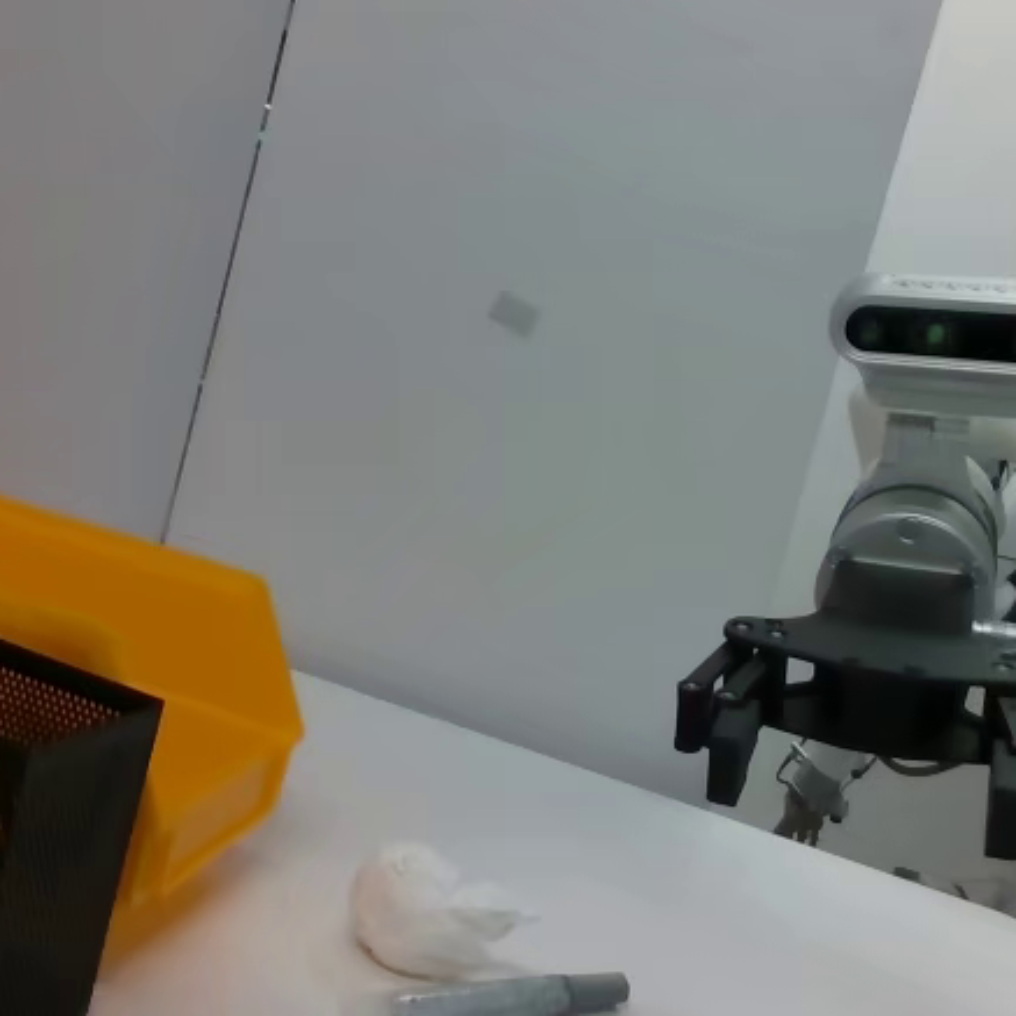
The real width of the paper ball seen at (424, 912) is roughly 0.066 m.
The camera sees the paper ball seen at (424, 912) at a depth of 0.590 m.
